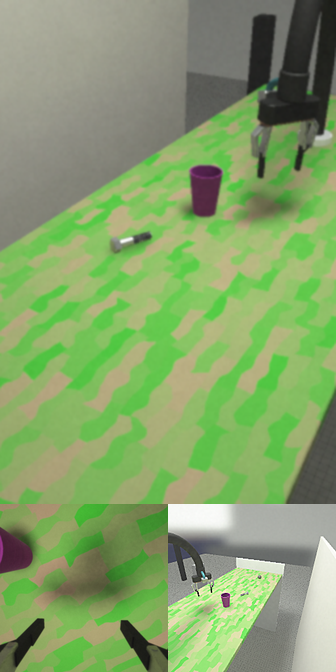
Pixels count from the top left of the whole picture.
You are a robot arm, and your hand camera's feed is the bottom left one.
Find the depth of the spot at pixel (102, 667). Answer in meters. Around 0.24m.
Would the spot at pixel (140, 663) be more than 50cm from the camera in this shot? Nope.
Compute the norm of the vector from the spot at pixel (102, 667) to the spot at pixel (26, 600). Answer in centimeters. Around 20cm.
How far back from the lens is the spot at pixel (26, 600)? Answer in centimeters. Around 22cm.
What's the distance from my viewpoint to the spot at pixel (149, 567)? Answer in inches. Around 8in.
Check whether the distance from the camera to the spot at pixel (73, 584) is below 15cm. Nope.
